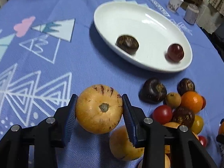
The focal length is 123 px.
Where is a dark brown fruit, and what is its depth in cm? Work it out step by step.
Pixel: (128, 43)
Opposite edges: (118, 37), (137, 49)
Size in pixels = sqrt((137 - 118)**2 + (49 - 37)**2) = 22 px
Real size ~ 4.2 cm
Depth = focal length * real size / size in pixels = 123 * 4.2 / 22 = 23.5 cm
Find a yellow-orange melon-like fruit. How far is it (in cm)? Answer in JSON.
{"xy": [99, 108], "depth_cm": 9.7}
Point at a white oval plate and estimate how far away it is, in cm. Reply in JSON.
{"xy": [151, 18], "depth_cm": 34.0}
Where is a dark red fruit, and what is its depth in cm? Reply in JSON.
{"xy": [176, 52], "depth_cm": 22.0}
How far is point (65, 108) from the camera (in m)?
0.094
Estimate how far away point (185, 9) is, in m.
1.238
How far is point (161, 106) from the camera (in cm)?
15.5
